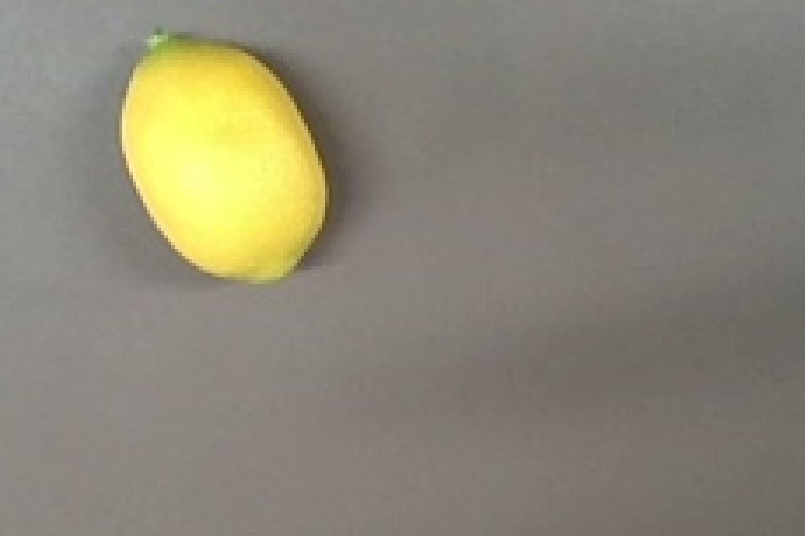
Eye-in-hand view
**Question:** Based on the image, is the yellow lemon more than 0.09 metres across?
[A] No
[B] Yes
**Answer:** A

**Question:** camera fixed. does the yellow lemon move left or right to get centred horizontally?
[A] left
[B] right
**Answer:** B

